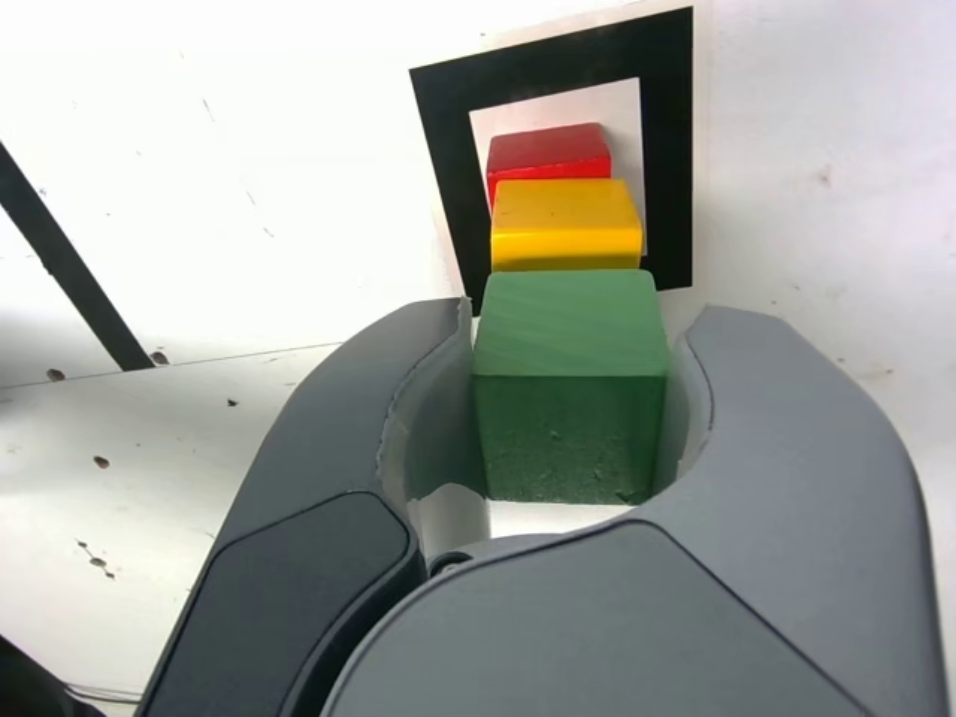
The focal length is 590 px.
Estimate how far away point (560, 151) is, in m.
0.193
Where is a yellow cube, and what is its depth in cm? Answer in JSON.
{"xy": [553, 224], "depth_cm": 15.9}
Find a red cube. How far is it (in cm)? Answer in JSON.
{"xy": [559, 153], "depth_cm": 19.3}
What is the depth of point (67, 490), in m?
0.370
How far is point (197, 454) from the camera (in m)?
0.339
